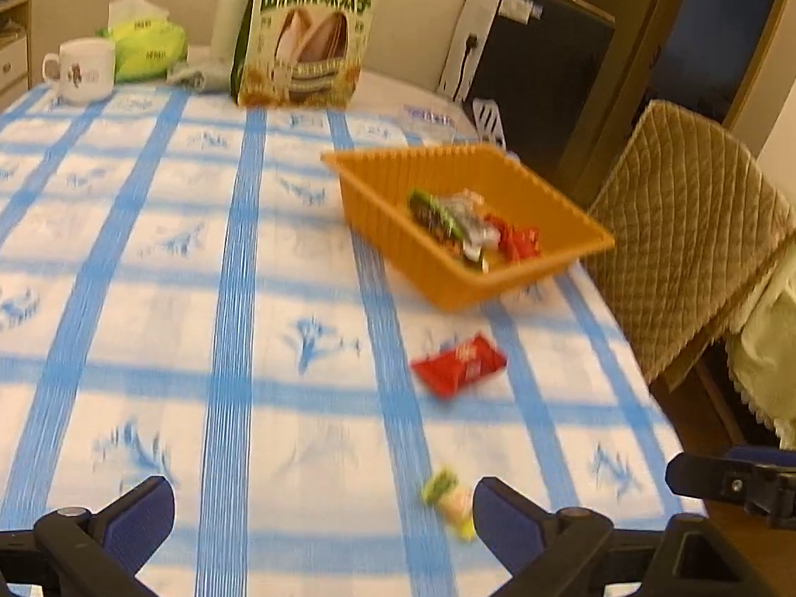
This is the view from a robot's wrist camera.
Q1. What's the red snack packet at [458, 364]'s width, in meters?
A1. 0.034 m

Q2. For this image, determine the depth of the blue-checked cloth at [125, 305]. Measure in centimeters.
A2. 39.0 cm

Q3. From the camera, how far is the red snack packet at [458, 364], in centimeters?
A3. 38.4 cm

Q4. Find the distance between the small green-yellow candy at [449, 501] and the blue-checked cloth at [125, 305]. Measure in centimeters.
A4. 27.9 cm

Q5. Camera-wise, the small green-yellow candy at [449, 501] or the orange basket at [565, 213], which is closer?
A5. the small green-yellow candy

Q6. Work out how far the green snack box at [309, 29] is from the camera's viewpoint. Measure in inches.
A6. 25.5 in

